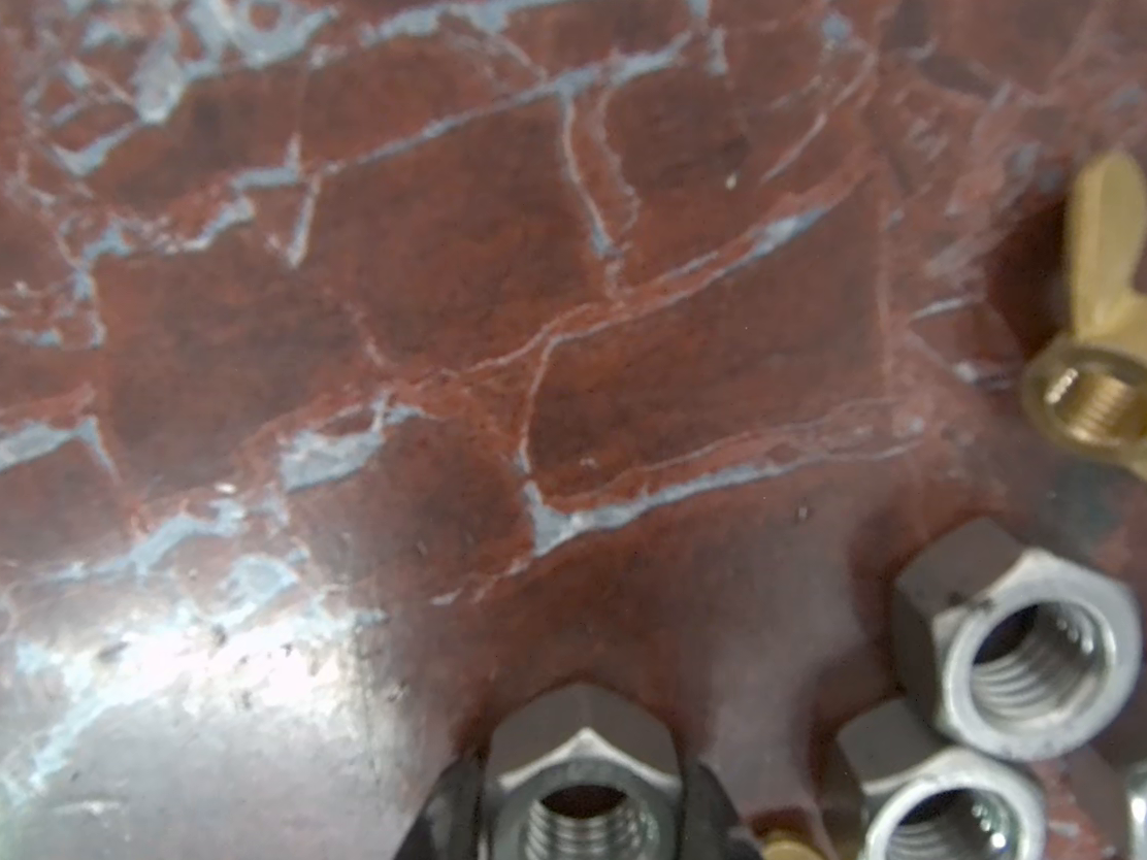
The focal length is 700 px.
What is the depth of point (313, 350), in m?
0.08
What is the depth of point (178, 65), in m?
0.07
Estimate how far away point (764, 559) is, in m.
0.09
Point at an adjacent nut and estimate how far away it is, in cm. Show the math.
Location: (583, 773)
Endpoints: (485, 799), (676, 806)
Apparent size = √((676 − 485)² + (806 − 799)²) = 191 px
Actual size ≈ 2.4 cm
Depth = focal length × actual size / apparent size = 700 × 2.4 / 191 = 8.8 cm
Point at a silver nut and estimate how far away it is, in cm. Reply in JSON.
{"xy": [1029, 640], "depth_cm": 9.2}
